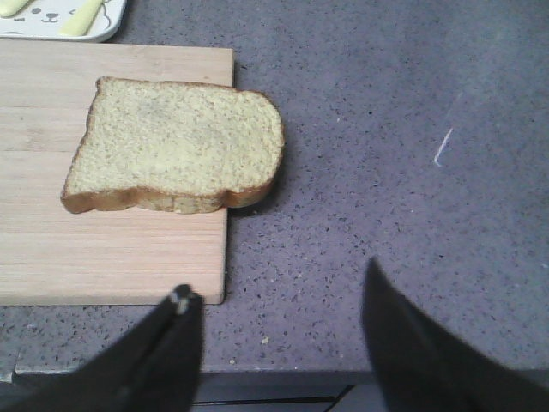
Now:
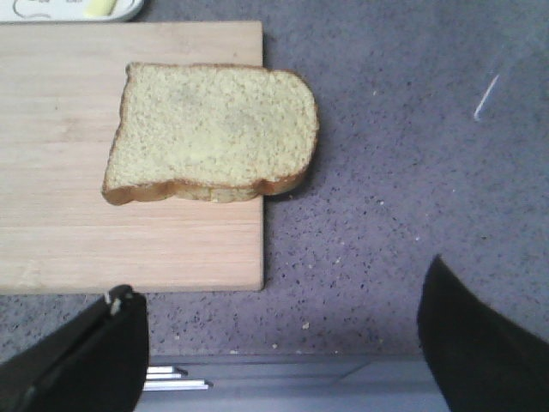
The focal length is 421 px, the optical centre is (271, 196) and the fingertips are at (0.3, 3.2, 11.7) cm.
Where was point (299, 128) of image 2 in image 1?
[265, 143]
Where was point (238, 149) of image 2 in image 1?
[203, 161]
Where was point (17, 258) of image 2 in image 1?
out of view
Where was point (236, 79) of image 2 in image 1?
[205, 96]
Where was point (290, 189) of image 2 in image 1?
[254, 202]
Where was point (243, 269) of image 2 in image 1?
[203, 279]
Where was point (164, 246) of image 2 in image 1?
[122, 255]
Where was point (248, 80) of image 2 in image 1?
[217, 98]
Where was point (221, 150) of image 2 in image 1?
[187, 161]
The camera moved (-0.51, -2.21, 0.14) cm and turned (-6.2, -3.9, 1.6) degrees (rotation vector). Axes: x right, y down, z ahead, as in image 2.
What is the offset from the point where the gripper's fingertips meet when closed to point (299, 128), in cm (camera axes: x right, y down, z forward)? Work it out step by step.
Match in image 1: (265, 143)
Lens distortion: small
Corrected for the turn = (265, 143) rotated by (6.2, 3.9, -1.6) degrees = (292, 96)
Disparity in y = 96 − 128 = -32 px
Pixels from centre = 96 − 196 = -100 px
Depth = (focal length × move down − pixels from centre × move ahead) / disparity = (421 × (-2.21) − (-100) × 0.14) / (-32) = (-930.41 − (-14)) / (-32) = -916.41 / (-32) = 28.6 cm
Right of the camera = (x − centre x) × depth / focal length = (299 − 271) × 28.6 / 421 = 1.9 cm
Down from the camera = (y − centre y) × depth / focal length = (128 − 196) × 28.6 / 421 = -4.6 cm
Offset = (right, down, depth) − fingertips = (1.9, -4.6, 28.6) − (0.3, 3.2, 11.7) = (1.6, -7.8, 16.9) cm
Would closing now pinch that exact spot? no
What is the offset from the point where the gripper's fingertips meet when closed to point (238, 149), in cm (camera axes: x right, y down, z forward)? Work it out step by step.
Match in image 1: (203, 161)
Lens distortion: small
Corrected for the turn = (203, 161) rotated by (6.2, 3.9, -1.6) degrees = (230, 117)
Disparity in y = 117 − 149 = -32 px
Pixels from centre = 117 − 196 = -79 px
Depth = (focal length × move down − pixels from centre × move ahead) / disparity = (421 × (-2.21) − (-79) × 0.14) / (-32) = (-930.41 − (-11.06)) / (-32) = -919.35 / (-32) = 28.7 cm
Right of the camera = (x − centre x) × depth / focal length = (238 − 271) × 28.7 / 421 = -2.2 cm
Down from the camera = (y − centre y) × depth / focal length = (149 − 196) × 28.7 / 421 = -3.2 cm
Offset = (right, down, depth) − fingertips = (-2.2, -3.2, 28.7) − (0.3, 3.2, 11.7) = (-2.5, -6.4, 17.0) cm
Would closing now pinch that exact spot? no
